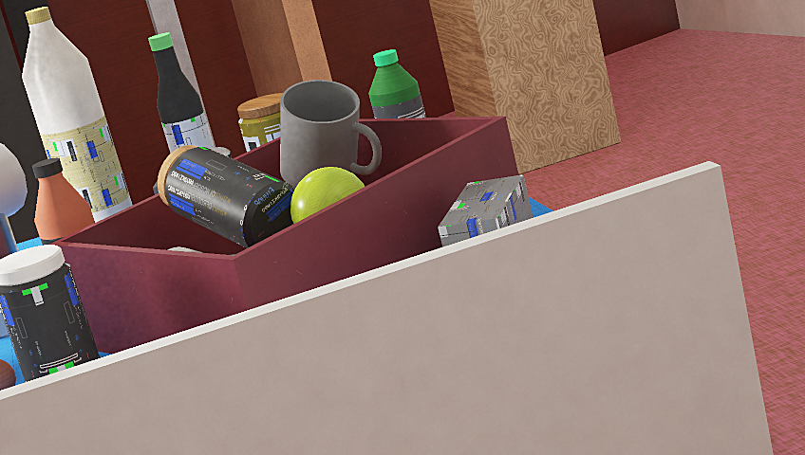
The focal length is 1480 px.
- z offset the bottle near (x=72, y=117) from the jar near (x=44, y=312): 0.56 meters.
- measured depth of the mug near (x=322, y=138): 1.63 meters.
- nearest to cam (point (x=369, y=114)|point (x=260, y=150)): Point (x=260, y=150).
- point (x=138, y=269) distance from lens: 1.44 meters.
- lens-to-point (x=46, y=238) distance: 1.58 meters.
- point (x=417, y=245) observed depth: 1.50 meters.
- measured depth of point (x=470, y=437): 1.21 meters.
- camera range to point (x=472, y=352): 1.19 meters.
